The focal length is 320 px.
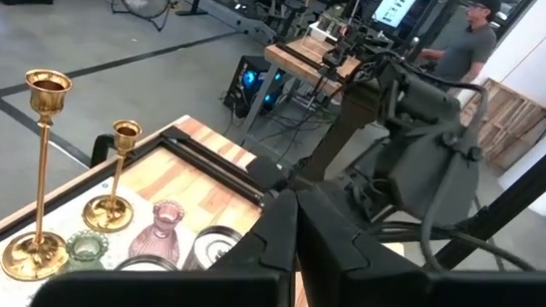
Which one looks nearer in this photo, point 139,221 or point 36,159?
point 139,221

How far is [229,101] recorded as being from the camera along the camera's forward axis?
2.984 m

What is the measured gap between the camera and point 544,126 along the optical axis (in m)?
4.338

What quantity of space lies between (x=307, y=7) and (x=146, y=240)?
4.635 meters

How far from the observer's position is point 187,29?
179.06 inches

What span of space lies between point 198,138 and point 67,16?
3.343m

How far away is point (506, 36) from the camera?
12.910 ft

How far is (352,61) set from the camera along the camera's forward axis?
2.290m

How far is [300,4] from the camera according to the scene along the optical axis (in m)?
4.492

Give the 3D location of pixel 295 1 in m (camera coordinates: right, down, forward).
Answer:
(0.316, -2.152, 4.549)

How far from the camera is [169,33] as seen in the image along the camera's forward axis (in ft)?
13.603

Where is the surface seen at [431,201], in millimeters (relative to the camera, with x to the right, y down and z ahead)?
(129, 39, 264)

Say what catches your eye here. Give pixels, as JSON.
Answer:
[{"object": "person", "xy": [469, 34]}]

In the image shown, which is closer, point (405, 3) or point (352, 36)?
point (352, 36)

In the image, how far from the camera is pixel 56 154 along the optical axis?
6.088 ft

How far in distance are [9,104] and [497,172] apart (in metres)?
5.658

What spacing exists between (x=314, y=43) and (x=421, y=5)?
186.5 centimetres

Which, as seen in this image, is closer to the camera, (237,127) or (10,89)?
(10,89)
